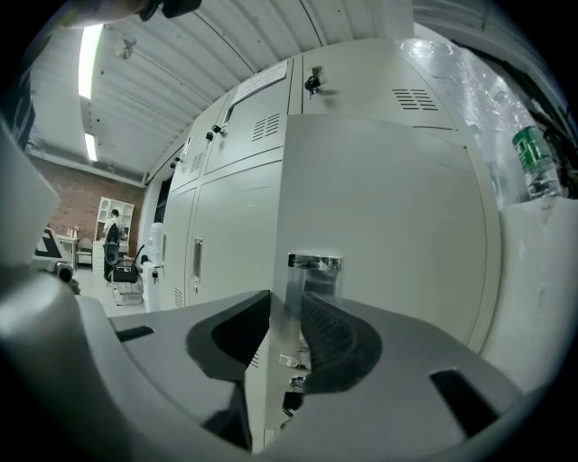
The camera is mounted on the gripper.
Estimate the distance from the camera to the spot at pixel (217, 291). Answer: Approx. 0.249 meters
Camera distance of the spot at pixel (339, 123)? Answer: Approx. 0.181 meters
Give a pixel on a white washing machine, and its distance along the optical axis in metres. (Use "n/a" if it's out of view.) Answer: n/a
